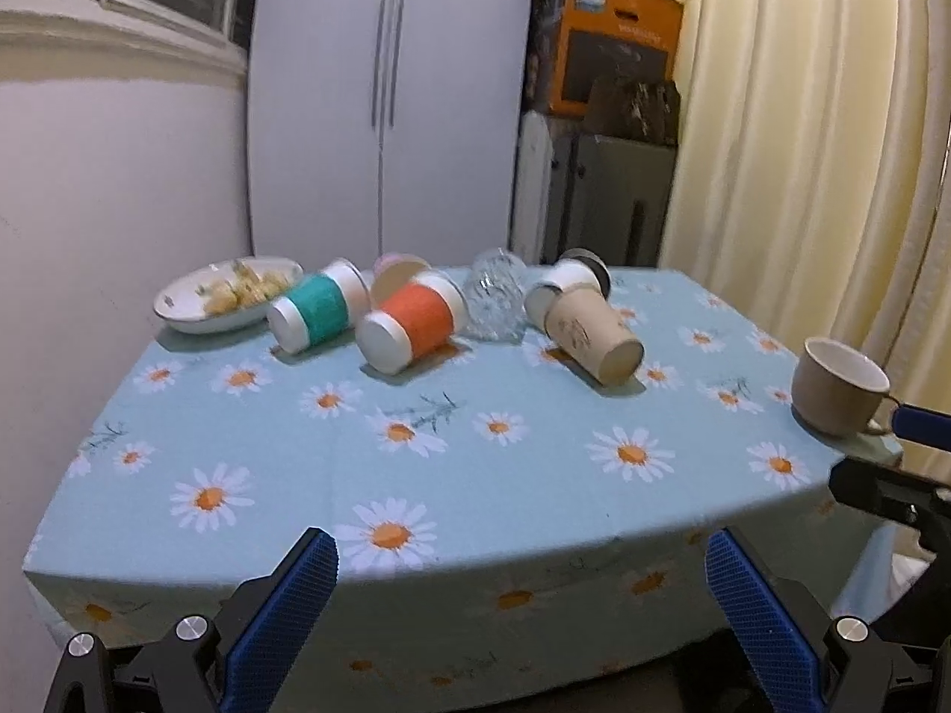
**Question:** Width of the beige paper cup at (582, 321) please. Use mm.
**Answer:** That'd be about 57mm.

**Question:** Estimate the actual length of the orange-sleeved cup at (416, 321). Use mm.
**Answer:** It's 110mm long.

**Question:** How long is the beige paper cup at (582, 321) physically in mm?
**Answer:** It measures roughly 102mm.

